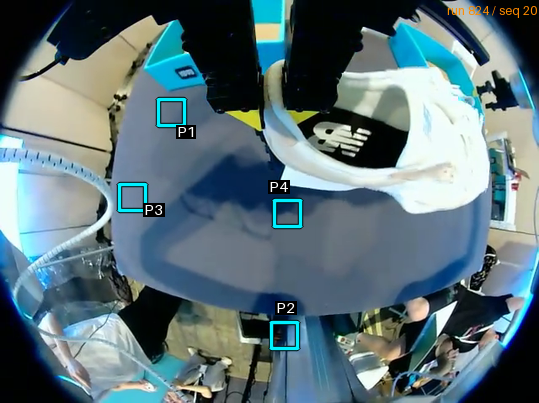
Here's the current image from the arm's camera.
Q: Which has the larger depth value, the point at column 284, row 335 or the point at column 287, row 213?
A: the point at column 284, row 335
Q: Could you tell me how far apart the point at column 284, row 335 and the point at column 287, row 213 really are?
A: 715mm
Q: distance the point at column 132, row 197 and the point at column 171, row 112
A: 295mm
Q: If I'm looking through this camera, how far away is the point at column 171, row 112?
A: 427mm
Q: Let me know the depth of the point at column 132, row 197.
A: 441mm
